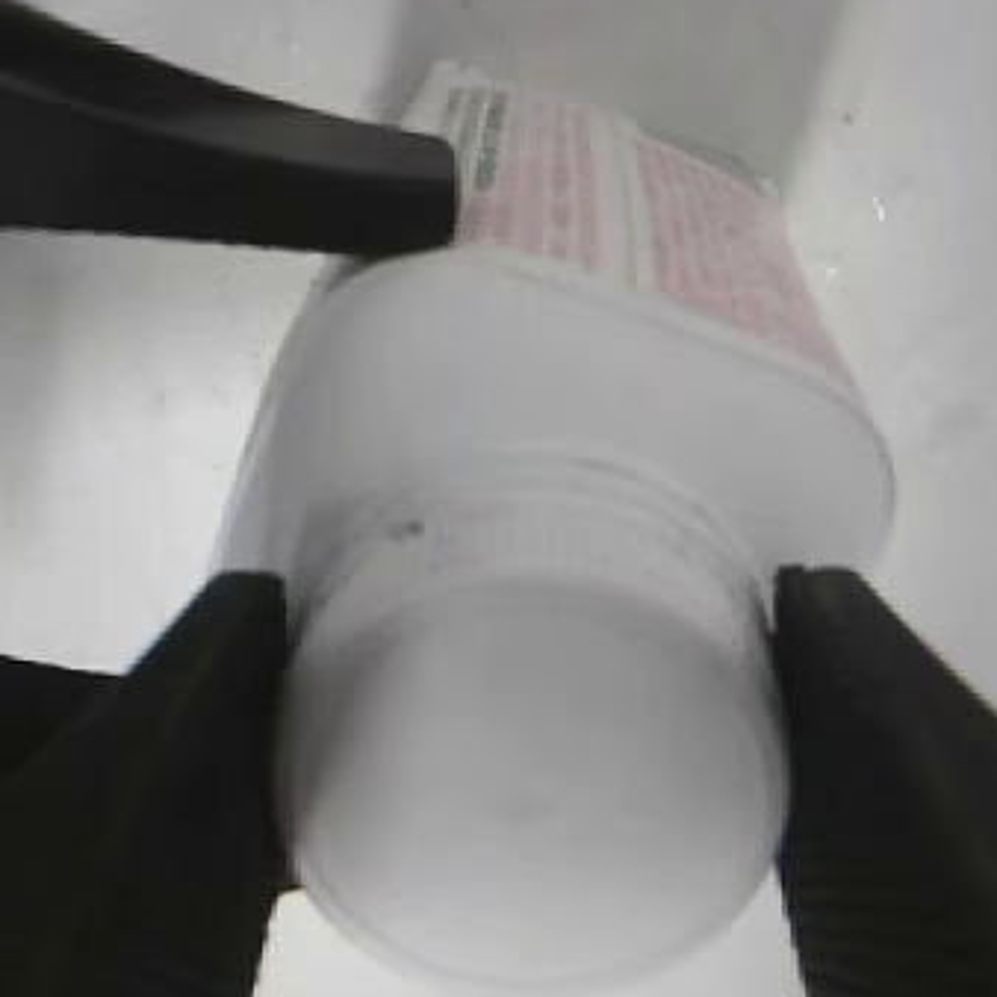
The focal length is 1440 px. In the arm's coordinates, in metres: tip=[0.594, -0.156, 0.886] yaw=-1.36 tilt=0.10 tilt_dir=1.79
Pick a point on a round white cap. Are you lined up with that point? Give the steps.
Round white cap: at (529, 771)
Spot straight below the gripper: (535, 683)
Error right in the picture ≈ 0.001 m
Error up in the picture ≈ 0.004 m
Picture right, in the arm's axes = (cos(yaw), sin(yaw)) = (cos(-1.36), sin(-1.36)) = (0.209, -0.978)
Picture up, in the arm's axes = (-sin(yaw), cos(yaw)) = (0.978, 0.209)
Move = error right · picture right + error up · picture up = 0.001 · (0.209, -0.978) + 0.004 · (0.978, 0.209) = (0.004, 0.000) m
Target = tip + move = (0.594, -0.156) + (0.004, 0.000) = (0.598, -0.156) m
Distance to move = √(0.004² + 0.000²) = 0.004 m
Lined up (within 0.02 m)? 0.004 < 0.02, so yes
